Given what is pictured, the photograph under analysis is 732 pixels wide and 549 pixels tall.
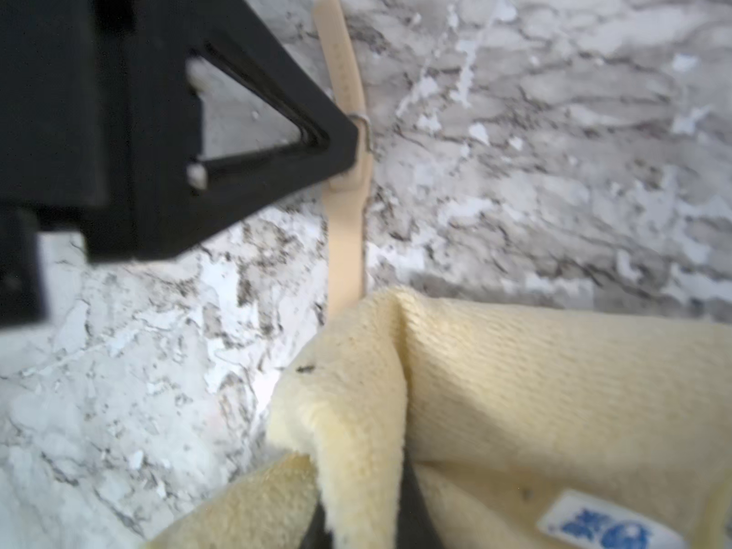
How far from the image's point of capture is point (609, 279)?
0.322 feet

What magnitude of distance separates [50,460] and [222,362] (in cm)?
10.7

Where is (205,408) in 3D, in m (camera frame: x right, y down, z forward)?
(-0.068, 0.053, 0.128)

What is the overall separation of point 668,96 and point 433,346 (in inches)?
4.29

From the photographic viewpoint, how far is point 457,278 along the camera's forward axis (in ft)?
0.359

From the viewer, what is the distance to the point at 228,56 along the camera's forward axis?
68 mm

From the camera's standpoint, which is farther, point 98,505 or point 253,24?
point 98,505

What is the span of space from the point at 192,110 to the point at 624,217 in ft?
0.410

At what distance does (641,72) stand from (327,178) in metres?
0.111

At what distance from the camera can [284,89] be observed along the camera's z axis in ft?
0.273

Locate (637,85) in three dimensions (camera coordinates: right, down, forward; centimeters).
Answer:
(9.1, -5.9, 10.5)

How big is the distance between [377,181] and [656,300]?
3.80 inches

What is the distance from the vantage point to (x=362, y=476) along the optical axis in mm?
64

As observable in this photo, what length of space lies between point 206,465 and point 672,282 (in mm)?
174

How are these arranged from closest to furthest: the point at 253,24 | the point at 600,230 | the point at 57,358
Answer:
the point at 253,24, the point at 600,230, the point at 57,358

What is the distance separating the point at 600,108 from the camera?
107 mm

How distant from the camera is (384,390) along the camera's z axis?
0.250 feet

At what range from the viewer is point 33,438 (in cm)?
15.1

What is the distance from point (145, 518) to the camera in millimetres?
128

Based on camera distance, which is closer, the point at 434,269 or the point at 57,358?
the point at 434,269

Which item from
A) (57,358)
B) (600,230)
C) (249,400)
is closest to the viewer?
(600,230)

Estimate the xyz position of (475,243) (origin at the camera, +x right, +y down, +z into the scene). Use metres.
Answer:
(0.039, -0.010, 0.110)

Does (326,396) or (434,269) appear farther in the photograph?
(434,269)
